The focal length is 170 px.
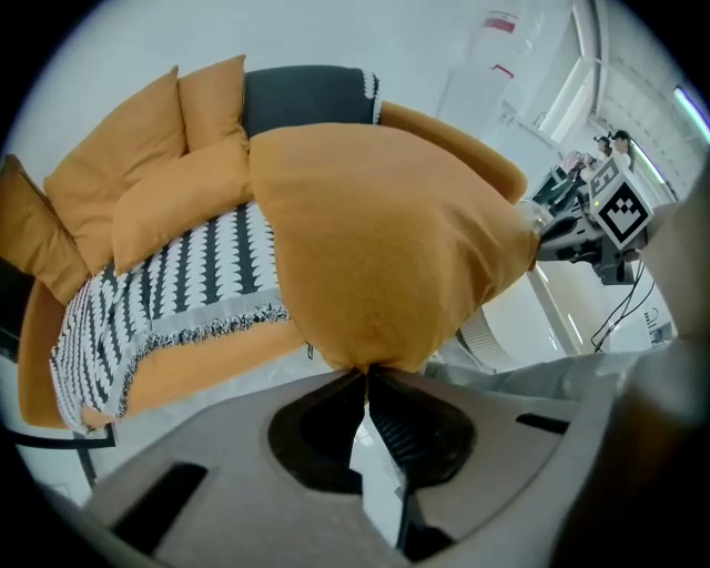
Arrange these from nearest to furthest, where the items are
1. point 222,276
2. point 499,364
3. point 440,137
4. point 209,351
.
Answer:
point 209,351 → point 222,276 → point 440,137 → point 499,364

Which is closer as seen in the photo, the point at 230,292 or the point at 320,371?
the point at 230,292

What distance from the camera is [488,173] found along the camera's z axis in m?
0.291

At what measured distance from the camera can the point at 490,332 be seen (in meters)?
0.437

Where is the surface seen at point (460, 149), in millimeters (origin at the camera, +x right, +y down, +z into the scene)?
(255, -338, 314)

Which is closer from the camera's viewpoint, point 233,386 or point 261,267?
point 261,267

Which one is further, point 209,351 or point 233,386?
point 233,386

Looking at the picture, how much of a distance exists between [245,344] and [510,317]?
2.413 feet

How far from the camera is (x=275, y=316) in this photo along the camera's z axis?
8.88 inches

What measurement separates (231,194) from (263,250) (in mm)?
132

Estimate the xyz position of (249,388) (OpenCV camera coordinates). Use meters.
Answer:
(-0.396, 0.378, 0.485)

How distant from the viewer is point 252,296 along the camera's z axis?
22.5cm

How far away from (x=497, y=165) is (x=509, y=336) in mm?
508

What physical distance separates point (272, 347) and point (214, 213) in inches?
10.90

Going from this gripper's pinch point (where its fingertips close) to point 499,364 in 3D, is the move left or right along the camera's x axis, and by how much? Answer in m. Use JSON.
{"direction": "right", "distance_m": 0.503}

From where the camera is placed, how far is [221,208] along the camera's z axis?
0.825 feet

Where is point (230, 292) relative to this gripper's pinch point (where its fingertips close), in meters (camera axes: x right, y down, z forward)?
(-0.204, -0.041, 0.110)

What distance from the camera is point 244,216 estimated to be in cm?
27.5

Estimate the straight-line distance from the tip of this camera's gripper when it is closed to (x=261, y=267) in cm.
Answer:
22.4

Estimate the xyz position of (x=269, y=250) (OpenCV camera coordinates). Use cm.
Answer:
(-14.8, -5.6, 25.5)

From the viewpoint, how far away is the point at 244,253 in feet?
0.808

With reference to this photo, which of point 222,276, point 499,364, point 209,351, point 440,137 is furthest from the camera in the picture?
point 499,364

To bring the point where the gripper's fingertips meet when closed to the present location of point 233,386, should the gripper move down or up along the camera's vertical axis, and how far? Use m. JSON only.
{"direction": "down", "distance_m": 0.325}

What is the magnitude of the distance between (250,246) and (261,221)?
5.7cm

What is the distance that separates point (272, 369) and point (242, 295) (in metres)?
0.439

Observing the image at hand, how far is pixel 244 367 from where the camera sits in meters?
0.234

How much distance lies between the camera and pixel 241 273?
0.233 meters
